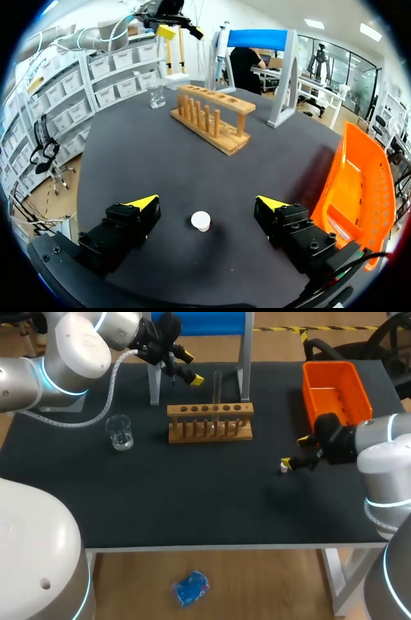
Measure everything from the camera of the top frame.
1. Am I right that the small white stopper at pixel x=201, y=221 is closer to the camera than the pipette at pixel x=221, y=39, or not? Return JSON.
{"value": true}
2. Am I right that the spot at x=99, y=169 is closer to the camera than the spot at x=158, y=79, or not? Return JSON.
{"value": true}
3. Am I right that the spot at x=155, y=120 is closer to the camera than the spot at x=132, y=151, or not? Return JSON.
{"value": false}
4. Am I right that the spot at x=260, y=231 is closer to the camera than the spot at x=302, y=110, or not? Return JSON.
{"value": true}
5. Depth of the spot at x=207, y=223 from the viewer in millimetres? Return JSON.
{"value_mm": 135}
